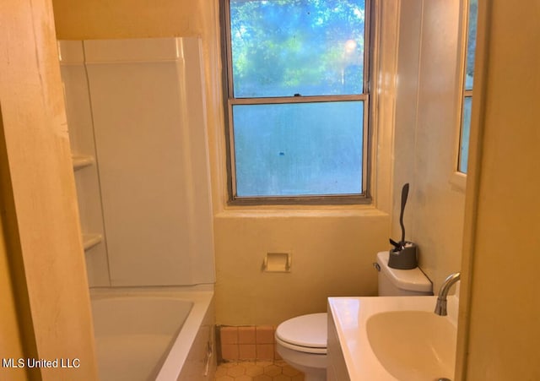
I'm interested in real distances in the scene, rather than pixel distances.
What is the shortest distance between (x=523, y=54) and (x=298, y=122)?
1.65 m

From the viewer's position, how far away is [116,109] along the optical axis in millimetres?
1861

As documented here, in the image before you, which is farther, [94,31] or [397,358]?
[94,31]

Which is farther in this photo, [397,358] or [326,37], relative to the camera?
[326,37]

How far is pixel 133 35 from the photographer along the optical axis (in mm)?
1818

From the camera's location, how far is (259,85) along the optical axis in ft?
6.62

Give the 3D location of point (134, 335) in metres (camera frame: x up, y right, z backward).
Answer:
(-0.82, -0.77, -2.01)

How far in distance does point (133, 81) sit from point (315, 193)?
117 centimetres

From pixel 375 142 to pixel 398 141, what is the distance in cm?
18

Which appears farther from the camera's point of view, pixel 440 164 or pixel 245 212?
pixel 245 212

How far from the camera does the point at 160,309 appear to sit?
199 centimetres

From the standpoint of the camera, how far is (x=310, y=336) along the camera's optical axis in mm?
1659

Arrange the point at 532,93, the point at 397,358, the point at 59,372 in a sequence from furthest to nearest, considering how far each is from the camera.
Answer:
the point at 397,358 → the point at 59,372 → the point at 532,93

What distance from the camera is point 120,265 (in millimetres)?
2018

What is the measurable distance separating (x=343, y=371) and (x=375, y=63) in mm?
1569

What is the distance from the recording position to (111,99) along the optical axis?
72.9 inches

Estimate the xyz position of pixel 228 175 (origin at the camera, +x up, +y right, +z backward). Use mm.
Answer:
(90, -247, -2088)

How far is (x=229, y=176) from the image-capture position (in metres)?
2.09

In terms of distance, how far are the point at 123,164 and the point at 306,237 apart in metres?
1.08

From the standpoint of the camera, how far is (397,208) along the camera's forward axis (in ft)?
6.14

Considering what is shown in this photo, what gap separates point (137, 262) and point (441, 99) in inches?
67.8

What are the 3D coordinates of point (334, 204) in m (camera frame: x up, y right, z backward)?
(-0.08, 0.38, -2.09)

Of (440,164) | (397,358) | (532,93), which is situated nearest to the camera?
(532,93)
